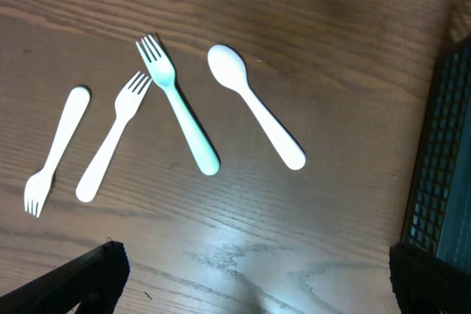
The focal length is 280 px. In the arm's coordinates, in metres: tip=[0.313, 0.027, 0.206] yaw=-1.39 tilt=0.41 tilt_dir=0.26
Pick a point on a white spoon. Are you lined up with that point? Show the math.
White spoon: pixel (227, 64)
Going straight down, the gripper lands at: (260, 177)
Gap right in the picture ≈ -0.037 m
Gap up in the picture ≈ 0.122 m
Picture right, in the arm's axes = (cos(yaw), sin(yaw)) = (cos(-1.39), sin(-1.39)) = (0.180, -0.984)
Picture up, in the arm's axes = (-sin(yaw), cos(yaw)) = (0.984, 0.180)
Move = gap right × picture right + gap up × picture up = -0.037 × (0.180, -0.984) + 0.122 × (0.984, 0.180) = (0.113, 0.058) m
New position = tip + move = (0.313, 0.027) + (0.113, 0.058) = (0.426, 0.085) m
Distance to move = √(0.113² + 0.058²) = 0.127 m
Lined up (within 0.02 m)? 0.127 ≥ 0.02, so no
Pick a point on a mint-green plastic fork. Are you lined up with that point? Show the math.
Mint-green plastic fork: pixel (160, 68)
Going straight down, the gripper lands at: (260, 177)
Gap right in the picture ≈ -0.109 m
Gap up in the picture ≈ 0.116 m
Picture right, in the arm's axes = (cos(yaw), sin(yaw)) = (cos(-1.39), sin(-1.39)) = (0.180, -0.984)
Picture up, in the arm's axes = (-sin(yaw), cos(yaw)) = (0.984, 0.180)
Move = gap right × picture right + gap up × picture up = -0.109 × (0.180, -0.984) + 0.116 × (0.984, 0.180) = (0.095, 0.128) m
New position = tip + move = (0.313, 0.027) + (0.095, 0.128) = (0.408, 0.155) m
Distance to move = √(0.095² + 0.128²) = 0.159 m
Lined up (within 0.02 m)? 0.159 ≥ 0.02, so no
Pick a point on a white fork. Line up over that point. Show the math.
White fork: pixel (132, 94)
Going straight down, the gripper lands at: (260, 177)
Gap right in the picture ≈ -0.141 m
Gap up in the picture ≈ 0.089 m
Picture right, in the arm's axes = (cos(yaw), sin(yaw)) = (cos(-1.39), sin(-1.39)) = (0.180, -0.984)
Picture up, in the arm's axes = (-sin(yaw), cos(yaw)) = (0.984, 0.180)
Move = gap right × picture right + gap up × picture up = -0.141 × (0.180, -0.984) + 0.089 × (0.984, 0.180) = (0.062, 0.155) m
New position = tip + move = (0.313, 0.027) + (0.062, 0.155) = (0.375, 0.182) m
Distance to move = √(0.062² + 0.155²) = 0.167 m
Lined up before the move (within 0.02 m)? 0.167 ≥ 0.02, so no
